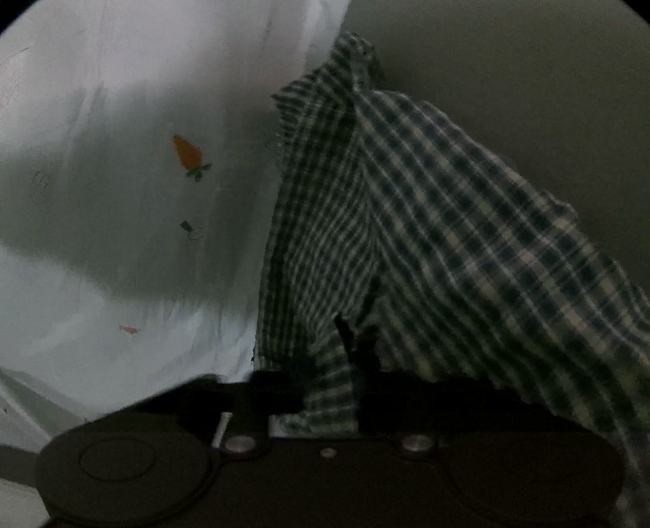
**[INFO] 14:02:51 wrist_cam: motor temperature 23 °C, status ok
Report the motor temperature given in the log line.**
23 °C

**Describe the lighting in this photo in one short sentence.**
The scene is dim, with dark shadows along the bottom and across part of the left side.

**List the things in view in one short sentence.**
A dark gripper, a checked cloth, a white sheet with a small carrot print, and a plain grey surface are in view.

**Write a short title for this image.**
Gripper at a Checked Cloth

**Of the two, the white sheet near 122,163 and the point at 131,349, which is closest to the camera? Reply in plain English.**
the white sheet near 122,163

